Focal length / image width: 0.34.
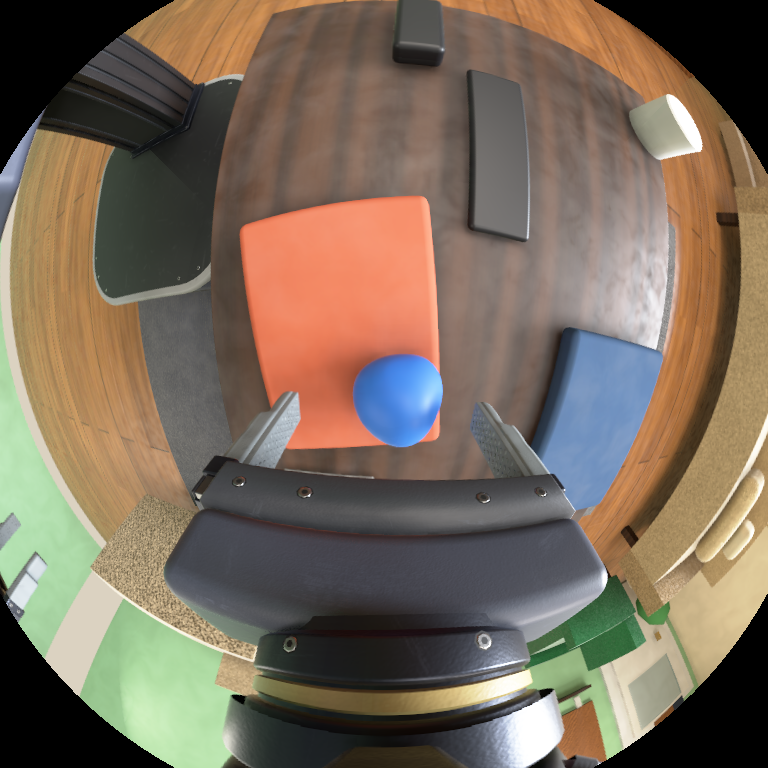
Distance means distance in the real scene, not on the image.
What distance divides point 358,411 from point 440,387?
0.058 meters

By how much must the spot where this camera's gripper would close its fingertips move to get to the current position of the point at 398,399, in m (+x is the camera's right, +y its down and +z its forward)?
(0.007, -0.008, -0.004)

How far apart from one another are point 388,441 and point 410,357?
0.059m

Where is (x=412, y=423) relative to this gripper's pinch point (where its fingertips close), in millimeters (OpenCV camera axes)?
(16, 7, -3)

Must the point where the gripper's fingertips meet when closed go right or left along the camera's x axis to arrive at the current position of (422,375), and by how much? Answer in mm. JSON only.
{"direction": "right", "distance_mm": 23}

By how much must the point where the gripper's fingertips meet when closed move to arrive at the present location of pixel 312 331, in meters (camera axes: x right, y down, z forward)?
(-0.060, -0.060, 0.042)

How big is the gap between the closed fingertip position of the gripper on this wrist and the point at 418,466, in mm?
148

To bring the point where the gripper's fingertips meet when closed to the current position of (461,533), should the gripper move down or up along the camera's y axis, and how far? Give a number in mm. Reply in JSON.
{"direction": "down", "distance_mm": 20}

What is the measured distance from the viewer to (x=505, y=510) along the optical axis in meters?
0.062

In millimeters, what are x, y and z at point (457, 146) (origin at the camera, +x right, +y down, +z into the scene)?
(66, -213, 162)

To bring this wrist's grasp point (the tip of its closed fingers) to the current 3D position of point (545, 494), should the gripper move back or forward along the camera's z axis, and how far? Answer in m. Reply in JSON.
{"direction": "back", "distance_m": 0.097}

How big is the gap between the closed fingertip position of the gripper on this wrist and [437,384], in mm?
39

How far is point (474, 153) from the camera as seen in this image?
15.6 centimetres

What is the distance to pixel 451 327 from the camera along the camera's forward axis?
0.227 metres

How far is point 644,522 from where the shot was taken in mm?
1137

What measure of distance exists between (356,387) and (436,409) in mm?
55

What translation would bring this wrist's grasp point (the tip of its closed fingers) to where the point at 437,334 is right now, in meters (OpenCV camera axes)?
(0.042, -0.058, 0.047)

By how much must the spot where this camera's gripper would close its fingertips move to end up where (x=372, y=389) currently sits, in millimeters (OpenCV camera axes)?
(-9, -14, 1)

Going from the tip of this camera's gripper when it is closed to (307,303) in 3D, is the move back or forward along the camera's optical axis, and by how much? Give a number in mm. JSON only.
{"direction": "forward", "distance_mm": 34}

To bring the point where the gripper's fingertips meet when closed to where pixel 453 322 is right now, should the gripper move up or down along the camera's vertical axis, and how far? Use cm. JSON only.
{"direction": "up", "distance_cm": 7.2}
